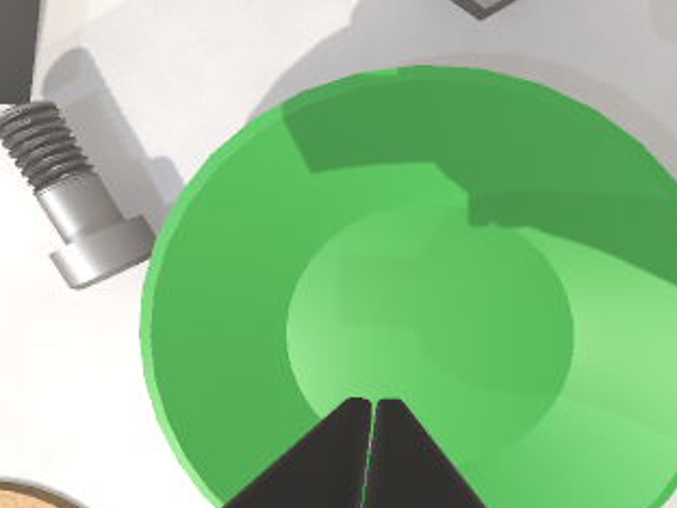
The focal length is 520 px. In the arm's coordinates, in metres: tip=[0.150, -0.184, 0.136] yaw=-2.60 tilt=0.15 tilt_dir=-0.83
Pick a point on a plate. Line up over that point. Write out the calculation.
Plate: at (443, 296)
Spot straight below the gripper: (393, 323)
Offset right in the picture ≈ 0.015 m
Offset up in the picture ≈ 0.010 m
Picture right, in the arm's axes = (cos(yaw), sin(yaw)) = (cos(-2.60), sin(-2.60)) = (-0.857, -0.516)
Picture up, in the arm's axes = (-sin(yaw), cos(yaw)) = (0.516, -0.857)
Move = offset right × picture right + offset up × picture up = 0.015 × (-0.857, -0.516) + 0.010 × (0.516, -0.857) = (-0.008, -0.016) m
New position = tip + move = (0.150, -0.184) + (-0.008, -0.016) = (0.142, -0.200) m
Distance to move = √((-0.008)² + (-0.016)²) = 0.018 m
Lined up already (within 0.02 m)? 0.018 < 0.02, so yes
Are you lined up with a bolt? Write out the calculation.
Bolt: at (72, 196)
Spot straight below the gripper: (393, 323)
Offset right in the picture ≈ -0.080 m
Offset up in the picture ≈ 0.040 m
Picture right, in the arm's axes = (cos(yaw), sin(yaw)) = (cos(-2.60), sin(-2.60)) = (-0.857, -0.516)
Picture up, in the arm's axes = (-sin(yaw), cos(yaw)) = (0.516, -0.857)
Move = offset right × picture right + offset up × picture up = -0.080 × (-0.857, -0.516) + 0.040 × (0.516, -0.857) = (0.089, 0.007) m
New position = tip + move = (0.150, -0.184) + (0.089, 0.007) = (0.239, -0.177) m
Distance to move = √(0.089² + 0.007²) = 0.089 m
Lined up (within 0.02 m)? 0.089 ≥ 0.02, so no
